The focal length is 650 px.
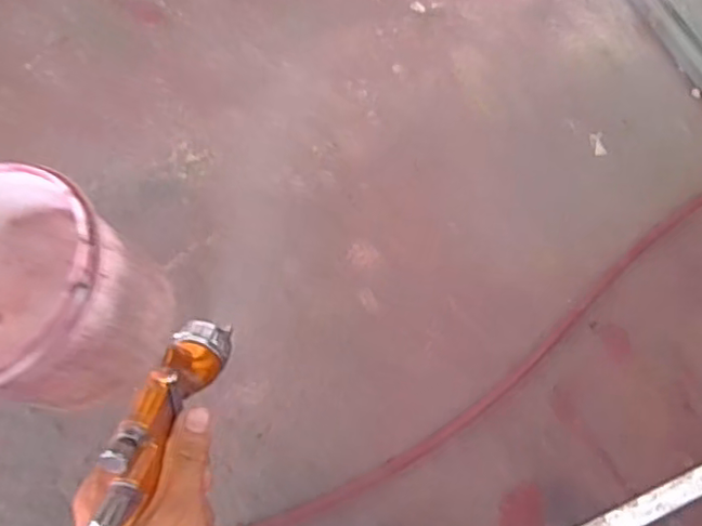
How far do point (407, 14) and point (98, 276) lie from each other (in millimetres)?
905

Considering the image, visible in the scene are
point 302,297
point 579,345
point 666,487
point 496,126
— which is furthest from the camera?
point 496,126

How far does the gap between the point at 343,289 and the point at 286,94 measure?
1.114 ft

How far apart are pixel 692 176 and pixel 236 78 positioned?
0.70m

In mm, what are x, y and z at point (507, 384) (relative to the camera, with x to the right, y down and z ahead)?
(192, 145, 762)

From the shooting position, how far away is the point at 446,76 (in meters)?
1.00

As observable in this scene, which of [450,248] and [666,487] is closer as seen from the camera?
[666,487]

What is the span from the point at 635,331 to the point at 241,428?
48.5cm

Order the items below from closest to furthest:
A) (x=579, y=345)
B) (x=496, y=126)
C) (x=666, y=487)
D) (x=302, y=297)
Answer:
(x=666, y=487), (x=579, y=345), (x=302, y=297), (x=496, y=126)

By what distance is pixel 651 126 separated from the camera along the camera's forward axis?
919mm

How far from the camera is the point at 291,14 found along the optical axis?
1.08m

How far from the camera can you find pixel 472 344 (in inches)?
31.13

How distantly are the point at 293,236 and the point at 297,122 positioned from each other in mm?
191

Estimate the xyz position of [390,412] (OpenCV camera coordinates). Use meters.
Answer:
(0.053, 0.173, 0.766)

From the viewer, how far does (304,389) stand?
2.612 feet

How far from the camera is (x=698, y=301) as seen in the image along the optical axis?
0.77m

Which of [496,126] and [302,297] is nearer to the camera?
[302,297]

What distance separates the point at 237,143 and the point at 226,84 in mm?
119

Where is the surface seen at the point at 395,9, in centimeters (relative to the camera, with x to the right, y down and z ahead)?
(8.3, -43.2, 107.5)

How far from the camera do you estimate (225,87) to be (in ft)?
3.36

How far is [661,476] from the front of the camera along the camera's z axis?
69.1 centimetres

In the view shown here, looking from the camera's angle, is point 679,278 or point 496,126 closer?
point 679,278

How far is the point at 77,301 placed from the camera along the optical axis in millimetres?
282
